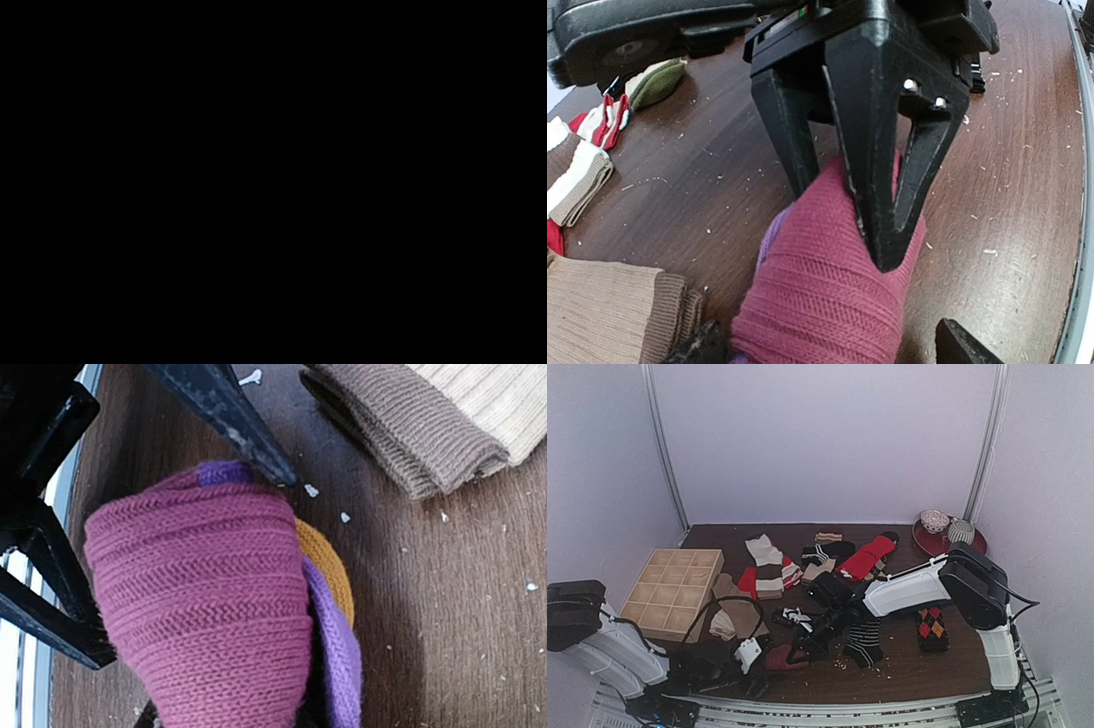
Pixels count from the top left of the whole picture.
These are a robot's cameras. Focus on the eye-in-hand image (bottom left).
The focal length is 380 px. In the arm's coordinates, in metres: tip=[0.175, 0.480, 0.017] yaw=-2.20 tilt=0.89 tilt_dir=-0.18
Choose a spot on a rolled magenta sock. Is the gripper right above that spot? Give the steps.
Rolled magenta sock: pixel (206, 614)
Going straight down, the gripper lands at: (248, 696)
Gap right in the picture ≈ 0.015 m, ignoring height (the point only appears left of the landing spot because of the viewpoint)
Gap up in the picture ≈ 0.022 m
Picture right, in the arm's axes = (cos(yaw), sin(yaw)) = (cos(-2.20), sin(-2.20)) = (-0.589, -0.808)
Picture up, in the arm's axes = (-sin(yaw), cos(yaw)) = (0.808, -0.589)
Move = gap right × picture right + gap up × picture up = 0.015 × (-0.589, -0.808) + 0.022 × (0.808, -0.589) = (0.009, -0.025) m
Target = tip + move = (0.175, 0.480) + (0.009, -0.025) = (0.184, 0.455) m
Distance to move = √(0.009² + (-0.025)²) = 0.027 m
Lined up (within 0.02 m)? 0.027 ≥ 0.02, so no
